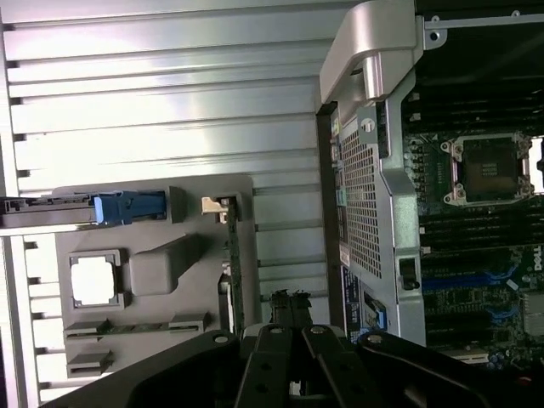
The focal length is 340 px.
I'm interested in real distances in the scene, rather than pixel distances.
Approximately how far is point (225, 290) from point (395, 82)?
0.693 ft

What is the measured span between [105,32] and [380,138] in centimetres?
32.6

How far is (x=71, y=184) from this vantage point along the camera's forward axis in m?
0.369

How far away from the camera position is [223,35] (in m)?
0.363

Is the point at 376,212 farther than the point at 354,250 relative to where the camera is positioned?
No

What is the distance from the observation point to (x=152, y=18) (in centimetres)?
36.2

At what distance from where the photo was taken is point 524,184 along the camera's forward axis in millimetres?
352

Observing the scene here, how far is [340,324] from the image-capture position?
14.12 inches

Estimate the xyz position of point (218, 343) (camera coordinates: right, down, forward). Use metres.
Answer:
(-0.016, 0.040, 0.099)

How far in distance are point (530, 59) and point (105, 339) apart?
49.9 centimetres

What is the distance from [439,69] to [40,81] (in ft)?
1.363

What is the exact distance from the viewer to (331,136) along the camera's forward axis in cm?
35.2

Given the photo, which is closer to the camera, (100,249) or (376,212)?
(376,212)

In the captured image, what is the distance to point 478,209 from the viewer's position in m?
0.355

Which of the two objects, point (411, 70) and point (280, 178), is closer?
point (411, 70)

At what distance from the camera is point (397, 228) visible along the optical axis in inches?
8.05

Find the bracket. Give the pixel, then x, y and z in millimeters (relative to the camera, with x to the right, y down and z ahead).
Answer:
(216, 204), at (-40, -3, 245)

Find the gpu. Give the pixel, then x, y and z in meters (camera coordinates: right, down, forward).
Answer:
(232,272), at (-0.034, 0.056, 0.291)

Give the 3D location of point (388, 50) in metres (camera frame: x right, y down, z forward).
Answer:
(0.072, -0.097, 0.204)
